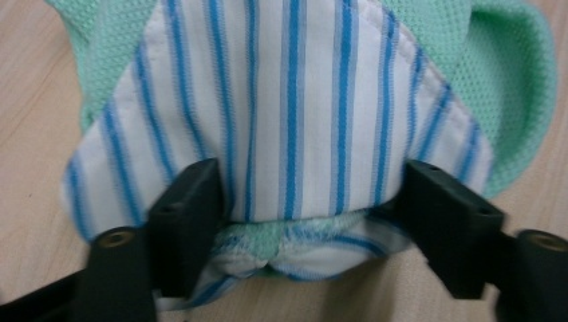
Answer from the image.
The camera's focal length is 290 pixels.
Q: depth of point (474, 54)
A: Around 0.108 m.
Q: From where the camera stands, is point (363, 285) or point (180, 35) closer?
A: Point (180, 35).
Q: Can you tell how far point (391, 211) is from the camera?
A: Around 0.093 m.
